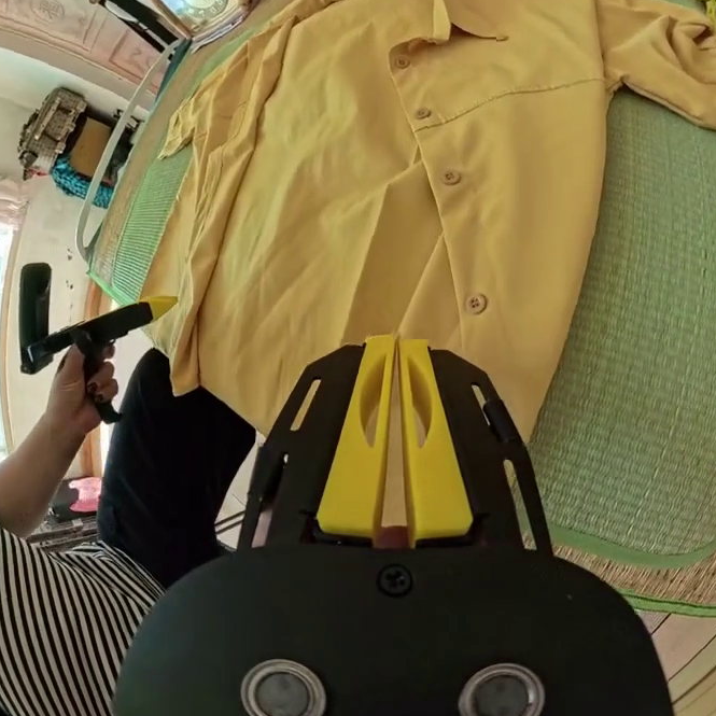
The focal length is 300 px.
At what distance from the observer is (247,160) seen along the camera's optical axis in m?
0.307

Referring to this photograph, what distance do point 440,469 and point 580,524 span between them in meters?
0.152

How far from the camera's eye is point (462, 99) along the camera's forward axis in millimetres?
181

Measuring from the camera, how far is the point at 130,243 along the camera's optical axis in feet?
1.636

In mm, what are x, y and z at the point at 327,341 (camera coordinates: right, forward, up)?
(-23, 230, 12)

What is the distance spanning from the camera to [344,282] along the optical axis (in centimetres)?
22.4

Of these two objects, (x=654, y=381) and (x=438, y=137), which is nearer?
(x=654, y=381)

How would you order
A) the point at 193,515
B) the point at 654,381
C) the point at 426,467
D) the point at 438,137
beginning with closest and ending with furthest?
the point at 426,467 < the point at 654,381 < the point at 438,137 < the point at 193,515

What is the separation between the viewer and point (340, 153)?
0.237 meters

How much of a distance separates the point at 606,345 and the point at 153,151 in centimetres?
87.9

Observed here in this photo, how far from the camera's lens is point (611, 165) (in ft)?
0.425

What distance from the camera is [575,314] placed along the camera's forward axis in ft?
0.481

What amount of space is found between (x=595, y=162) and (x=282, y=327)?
0.895 feet

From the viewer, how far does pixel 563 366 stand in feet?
0.489

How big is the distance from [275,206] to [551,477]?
1.061 feet

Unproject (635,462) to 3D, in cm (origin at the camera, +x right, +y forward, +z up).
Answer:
(15.9, 12.2, -6.4)

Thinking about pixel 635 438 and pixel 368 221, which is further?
pixel 368 221

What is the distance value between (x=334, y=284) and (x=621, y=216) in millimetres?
211

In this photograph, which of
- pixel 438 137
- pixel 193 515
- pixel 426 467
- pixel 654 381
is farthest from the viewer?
pixel 193 515

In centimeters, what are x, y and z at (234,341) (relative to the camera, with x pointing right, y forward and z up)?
(-12.2, 28.5, 1.5)

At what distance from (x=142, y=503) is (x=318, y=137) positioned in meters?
0.451

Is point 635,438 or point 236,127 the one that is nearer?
point 635,438

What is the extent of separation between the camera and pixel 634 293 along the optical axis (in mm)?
128
